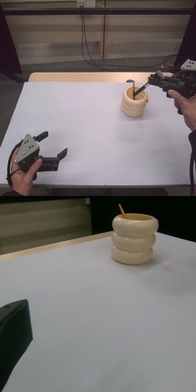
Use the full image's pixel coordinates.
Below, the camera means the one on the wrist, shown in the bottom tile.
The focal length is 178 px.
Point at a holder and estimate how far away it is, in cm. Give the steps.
Pixel: (135, 238)
Opposite edges: (112, 238), (155, 238)
Span in pixels = 155 − 112 = 43 px
Real span ≈ 9.7 cm
Depth = focal length × real span ÷ span in pixels = 178 × 9.7 ÷ 43 = 40.2 cm
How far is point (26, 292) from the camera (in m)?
0.32
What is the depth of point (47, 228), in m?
1.59
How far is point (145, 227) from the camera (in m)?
0.37
